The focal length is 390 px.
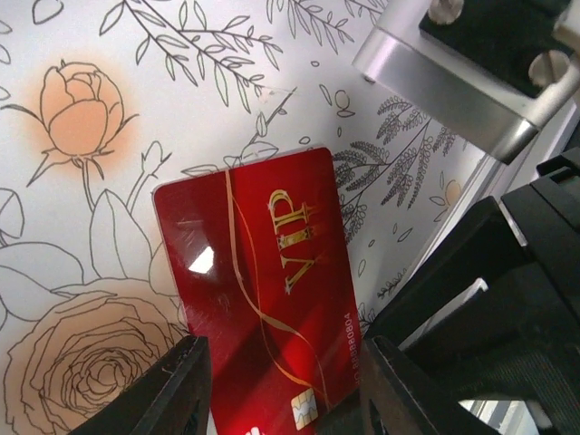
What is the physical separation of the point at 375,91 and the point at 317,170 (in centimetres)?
3.6

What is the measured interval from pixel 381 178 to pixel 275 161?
43mm

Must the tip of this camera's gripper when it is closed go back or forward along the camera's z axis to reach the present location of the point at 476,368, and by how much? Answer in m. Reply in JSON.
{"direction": "back", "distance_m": 0.020}

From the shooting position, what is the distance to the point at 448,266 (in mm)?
120

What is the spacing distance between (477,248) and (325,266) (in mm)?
45

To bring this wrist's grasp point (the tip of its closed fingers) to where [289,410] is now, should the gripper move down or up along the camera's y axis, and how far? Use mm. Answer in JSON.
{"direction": "down", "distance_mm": 22}

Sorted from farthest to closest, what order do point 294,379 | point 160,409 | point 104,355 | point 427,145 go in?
1. point 427,145
2. point 294,379
3. point 104,355
4. point 160,409

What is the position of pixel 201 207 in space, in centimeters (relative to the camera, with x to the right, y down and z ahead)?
(-2.2, -0.3, 9.6)

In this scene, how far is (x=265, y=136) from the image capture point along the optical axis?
0.346 ft

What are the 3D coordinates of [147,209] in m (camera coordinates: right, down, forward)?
(-0.033, -0.002, 0.088)

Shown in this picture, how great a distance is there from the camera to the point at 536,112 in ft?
0.239

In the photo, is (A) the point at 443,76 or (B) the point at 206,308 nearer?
(A) the point at 443,76

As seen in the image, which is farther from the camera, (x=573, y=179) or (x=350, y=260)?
(x=350, y=260)

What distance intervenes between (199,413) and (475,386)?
5.7cm

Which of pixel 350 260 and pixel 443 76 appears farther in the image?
pixel 350 260

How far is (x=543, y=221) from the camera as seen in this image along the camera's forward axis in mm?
93

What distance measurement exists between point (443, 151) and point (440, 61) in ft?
0.281

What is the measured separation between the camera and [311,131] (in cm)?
11.5

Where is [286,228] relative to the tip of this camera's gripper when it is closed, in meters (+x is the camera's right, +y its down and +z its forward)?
(0.000, -0.031, 0.015)

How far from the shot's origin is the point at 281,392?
0.113 metres

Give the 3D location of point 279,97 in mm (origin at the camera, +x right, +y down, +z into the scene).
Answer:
(-3, -33, 107)

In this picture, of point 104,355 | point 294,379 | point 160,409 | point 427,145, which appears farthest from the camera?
point 427,145

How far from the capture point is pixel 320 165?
0.117m

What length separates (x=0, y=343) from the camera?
0.241 ft

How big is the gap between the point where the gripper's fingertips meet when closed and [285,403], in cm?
2.8

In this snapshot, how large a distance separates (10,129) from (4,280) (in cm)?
2.9

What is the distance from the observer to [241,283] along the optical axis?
4.07 inches
